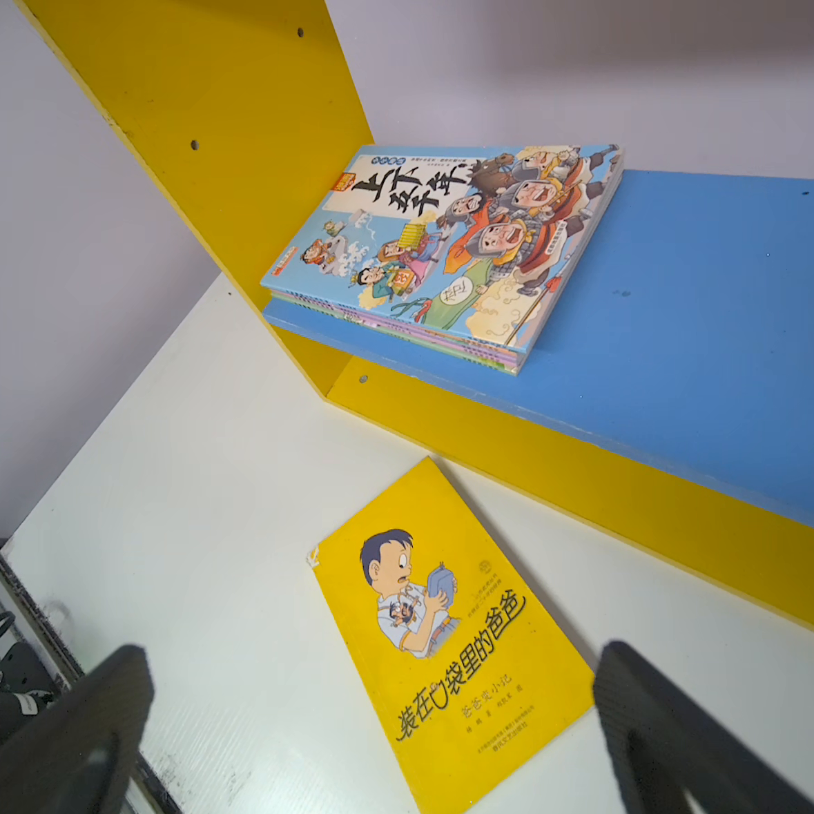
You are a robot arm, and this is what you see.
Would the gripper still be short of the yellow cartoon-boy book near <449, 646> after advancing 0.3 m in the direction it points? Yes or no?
No

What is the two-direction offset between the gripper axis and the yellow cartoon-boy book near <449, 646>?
Move the gripper 6.2 cm to the right and 22.1 cm down.

